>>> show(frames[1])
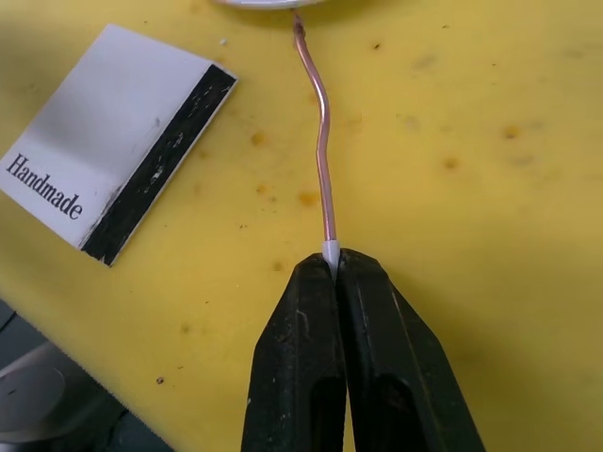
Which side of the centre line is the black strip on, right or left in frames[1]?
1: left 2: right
1
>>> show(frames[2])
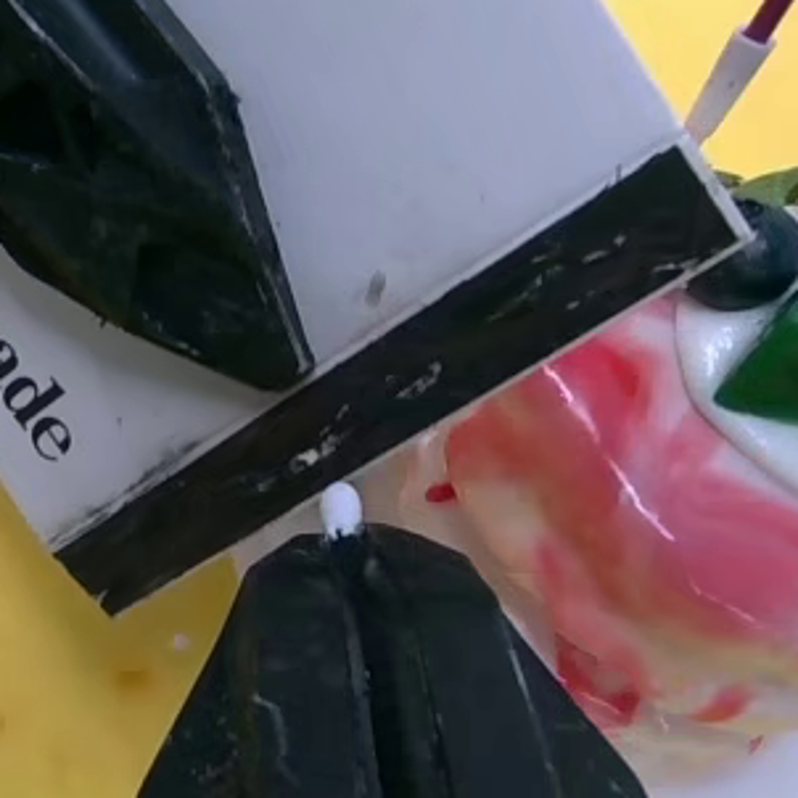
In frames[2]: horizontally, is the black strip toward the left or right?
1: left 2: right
2
